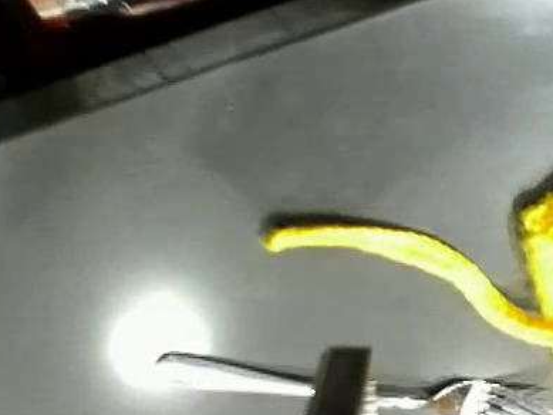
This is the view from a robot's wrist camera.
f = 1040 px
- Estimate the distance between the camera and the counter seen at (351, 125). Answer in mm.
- 439mm
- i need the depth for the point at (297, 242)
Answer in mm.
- 459mm
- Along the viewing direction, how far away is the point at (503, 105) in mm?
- 435mm
